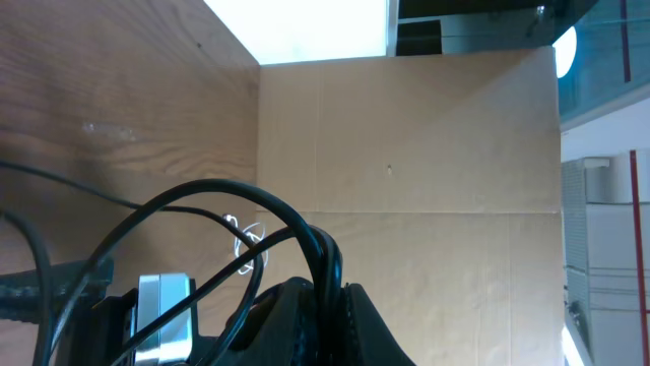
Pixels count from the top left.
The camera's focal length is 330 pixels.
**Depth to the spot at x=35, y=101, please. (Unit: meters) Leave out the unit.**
0.328

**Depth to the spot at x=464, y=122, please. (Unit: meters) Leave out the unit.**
0.821

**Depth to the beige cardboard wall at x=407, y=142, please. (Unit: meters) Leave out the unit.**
0.845

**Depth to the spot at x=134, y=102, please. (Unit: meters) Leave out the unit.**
0.462

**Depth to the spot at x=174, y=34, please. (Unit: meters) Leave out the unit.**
0.551

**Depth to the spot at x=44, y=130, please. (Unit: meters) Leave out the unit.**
0.337

